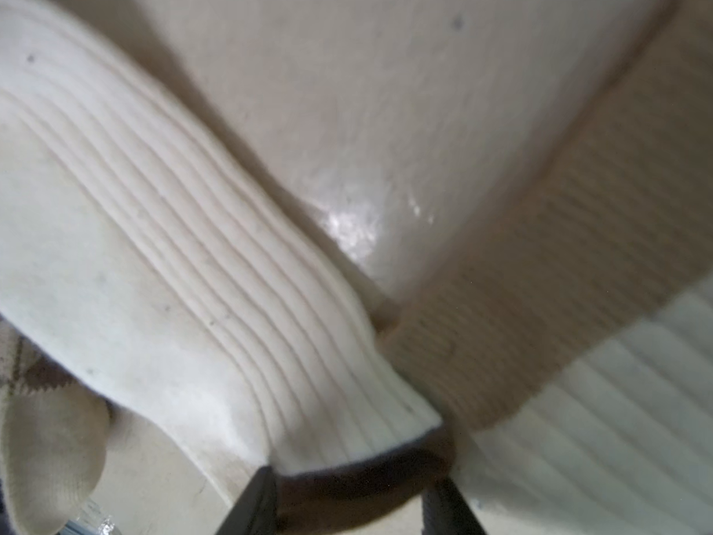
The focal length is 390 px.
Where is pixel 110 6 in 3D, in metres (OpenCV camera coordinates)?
(-0.040, -0.039, 0.063)

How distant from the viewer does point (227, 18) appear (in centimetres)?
6.1

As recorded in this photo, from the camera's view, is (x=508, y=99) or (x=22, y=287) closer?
(x=508, y=99)

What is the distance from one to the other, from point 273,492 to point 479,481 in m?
0.047

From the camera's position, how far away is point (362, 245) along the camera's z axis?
0.074 metres

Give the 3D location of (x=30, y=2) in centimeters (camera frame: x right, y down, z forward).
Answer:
(-5.2, -3.9, 6.2)

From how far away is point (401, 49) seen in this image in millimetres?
57

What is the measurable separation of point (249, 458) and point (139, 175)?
2.81 inches

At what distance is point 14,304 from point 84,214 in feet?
0.115

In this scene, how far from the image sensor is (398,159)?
0.210ft

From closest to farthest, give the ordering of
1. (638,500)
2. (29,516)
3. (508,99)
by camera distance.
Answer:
(508,99), (638,500), (29,516)

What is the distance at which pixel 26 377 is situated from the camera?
9.5cm

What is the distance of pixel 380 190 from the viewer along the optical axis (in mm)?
68

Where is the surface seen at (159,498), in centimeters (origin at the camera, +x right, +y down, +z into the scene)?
(-8.0, 8.7, 15.5)

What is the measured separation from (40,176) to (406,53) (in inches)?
2.71

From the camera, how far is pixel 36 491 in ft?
0.359

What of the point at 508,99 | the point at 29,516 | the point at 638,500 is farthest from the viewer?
the point at 29,516

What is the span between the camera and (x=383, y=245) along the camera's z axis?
7.2cm

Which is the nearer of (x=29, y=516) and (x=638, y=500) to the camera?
(x=638, y=500)

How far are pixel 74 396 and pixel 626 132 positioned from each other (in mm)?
142

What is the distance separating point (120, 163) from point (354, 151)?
0.041 meters

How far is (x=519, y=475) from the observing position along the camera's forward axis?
8.4cm

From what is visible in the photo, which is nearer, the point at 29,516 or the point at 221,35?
the point at 221,35
